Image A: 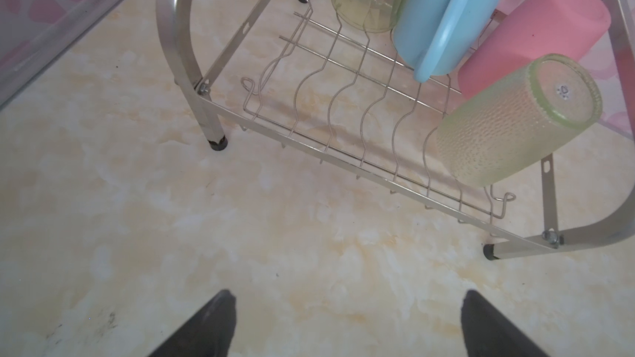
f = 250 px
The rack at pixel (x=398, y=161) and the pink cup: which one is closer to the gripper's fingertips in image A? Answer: The rack
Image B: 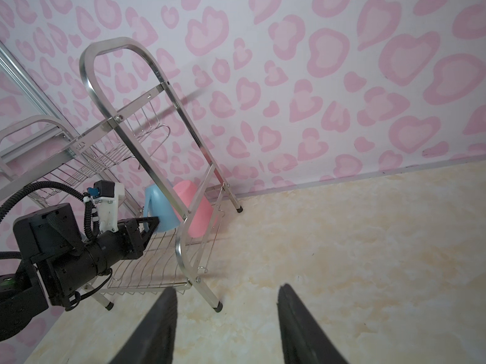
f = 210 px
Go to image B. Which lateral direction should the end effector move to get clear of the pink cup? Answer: Right
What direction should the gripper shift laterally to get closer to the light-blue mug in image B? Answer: Left
